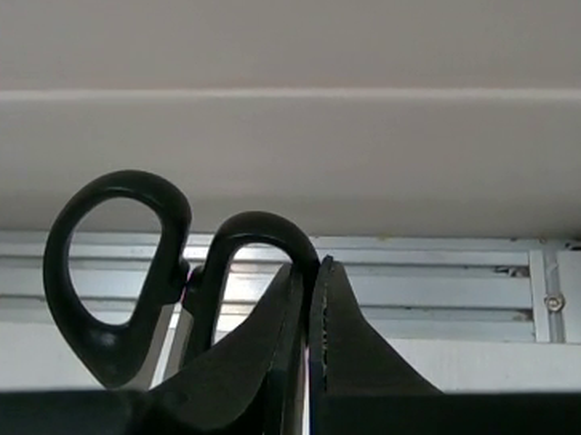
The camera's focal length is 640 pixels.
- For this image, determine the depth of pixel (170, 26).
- Approximately 271 mm
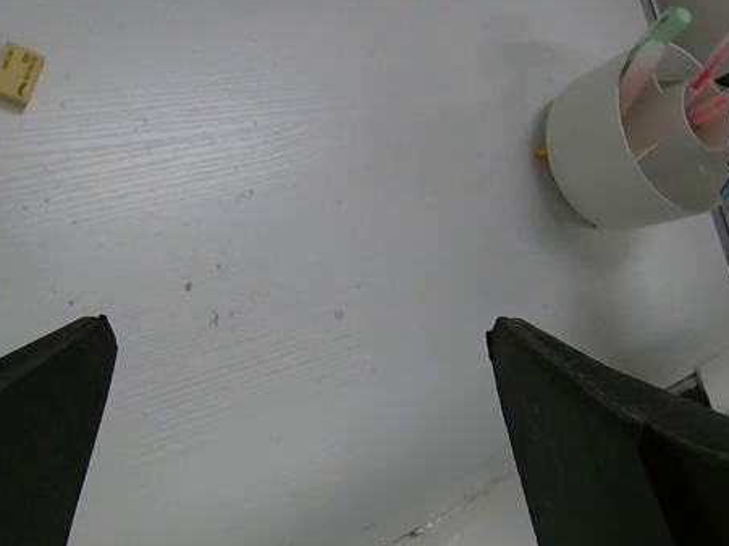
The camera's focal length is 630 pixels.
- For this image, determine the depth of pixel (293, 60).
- Approximately 462 mm
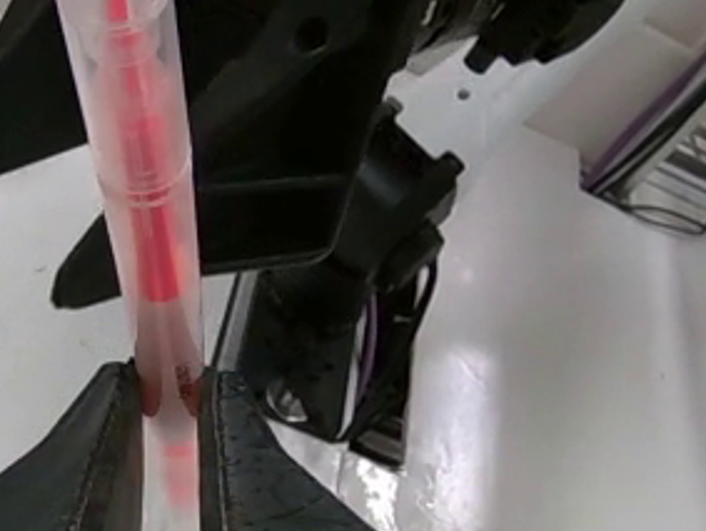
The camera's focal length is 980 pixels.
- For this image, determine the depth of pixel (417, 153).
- Approximately 526 mm
